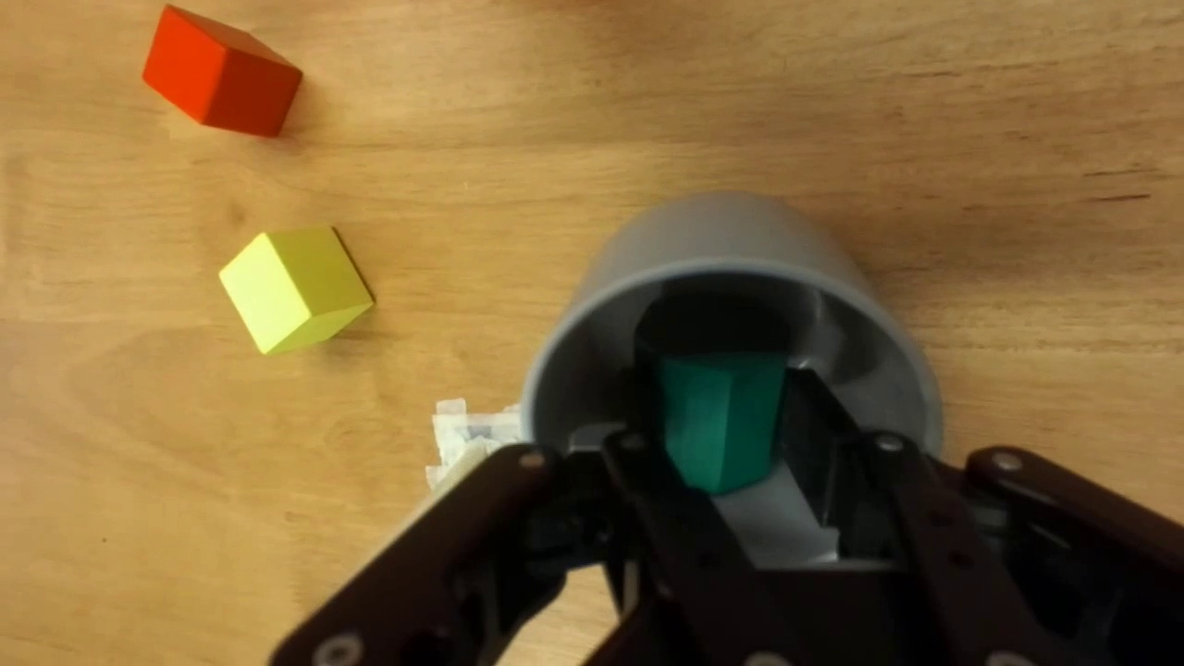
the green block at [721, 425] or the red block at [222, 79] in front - the green block
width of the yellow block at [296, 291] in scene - 4.2 cm
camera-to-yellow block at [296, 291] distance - 22.8 cm
